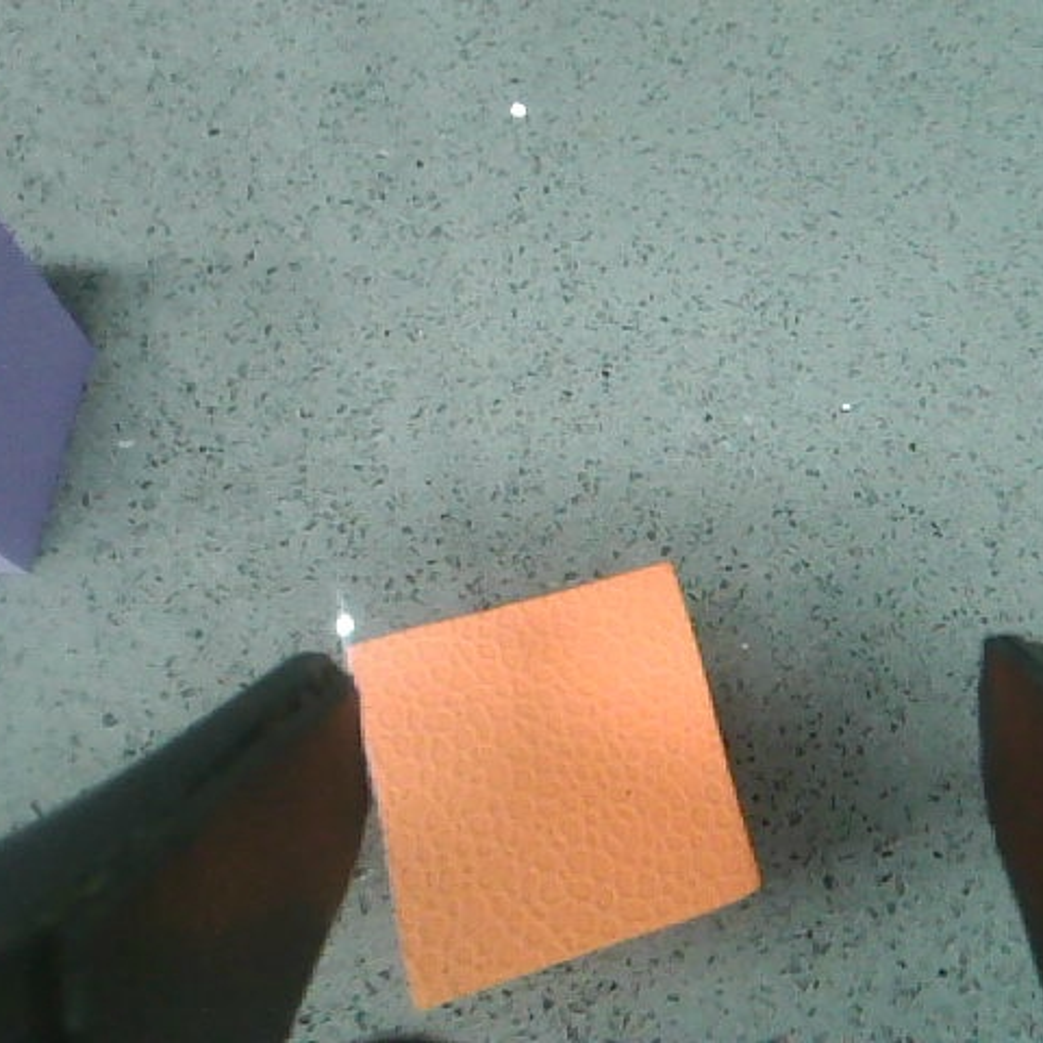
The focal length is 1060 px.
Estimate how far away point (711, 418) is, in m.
0.28
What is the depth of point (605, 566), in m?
0.26
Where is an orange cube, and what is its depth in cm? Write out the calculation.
Pixel: (559, 805)
Opposite edges: (498, 610), (590, 949)
Span in the image = √((590 - 498)² + (949 - 610)²) = 351 px
Actual span ≈ 5.8 cm
Depth = focal length · actual span / span in the image = 1060 · 5.8 / 351 = 17.5 cm
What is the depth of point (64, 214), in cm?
28.2
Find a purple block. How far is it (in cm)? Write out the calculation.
Pixel: (31, 357)
Opposite edges: (32, 266), (32, 563)
Span in the image = 563 - 266 = 297 px
Actual span ≈ 6.7 cm
Depth = focal length · actual span / span in the image = 1060 · 6.7 / 297 = 23.9 cm
